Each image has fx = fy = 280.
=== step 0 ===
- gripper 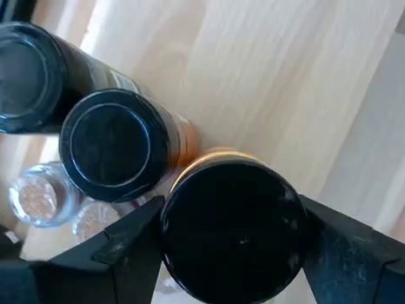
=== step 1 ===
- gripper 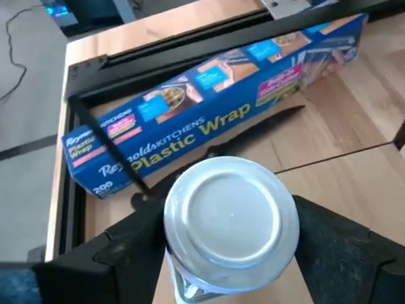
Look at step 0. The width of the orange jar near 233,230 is 4.6 centimetres.
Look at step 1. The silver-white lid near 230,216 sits 8.8 centimetres from the camera.
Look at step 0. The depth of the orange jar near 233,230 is 8.5 centimetres.
